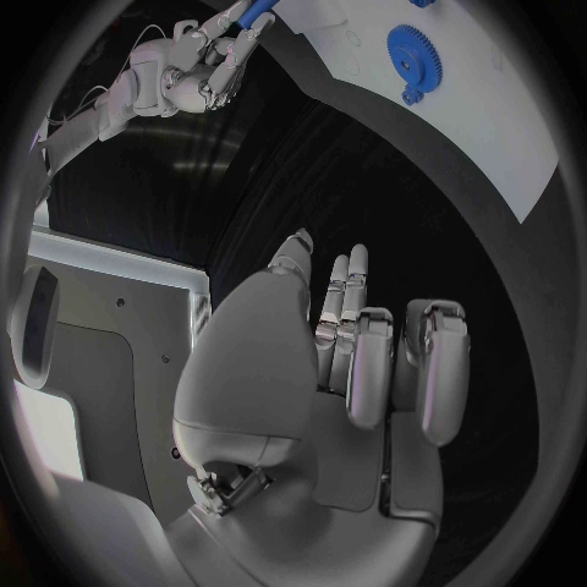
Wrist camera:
camera to pixel (248, 219) distance pls
No need to be exact. 100 centimetres.
What's the z-distance of pixel (350, 192) from the camera? No need to be exact. 49 centimetres.
Where along the depth axis is pixel (223, 158), counting from the camera? No need to be exact. 89 centimetres.
From the camera, how far is pixel (153, 263)? No need to be exact. 137 centimetres.
If I'm looking through this camera, how far away is pixel (179, 280)? No need to be exact. 150 centimetres.
distance camera pixel (199, 231)
No need to be exact. 132 centimetres.
